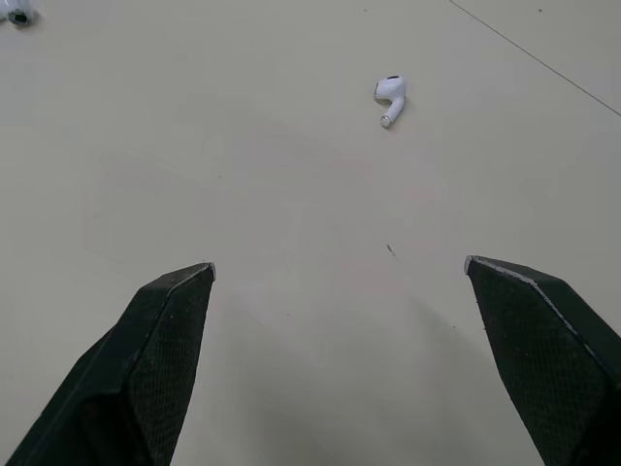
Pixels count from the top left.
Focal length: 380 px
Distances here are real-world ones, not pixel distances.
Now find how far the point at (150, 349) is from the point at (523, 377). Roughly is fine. approx. 7 centimeters
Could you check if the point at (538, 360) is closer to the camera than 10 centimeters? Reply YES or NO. YES
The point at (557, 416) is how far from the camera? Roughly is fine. approx. 7 centimeters
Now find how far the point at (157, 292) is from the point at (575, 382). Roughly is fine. approx. 8 centimeters
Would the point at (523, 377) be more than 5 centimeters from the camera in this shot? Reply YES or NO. YES
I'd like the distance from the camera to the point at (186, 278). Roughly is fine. approx. 8 centimeters
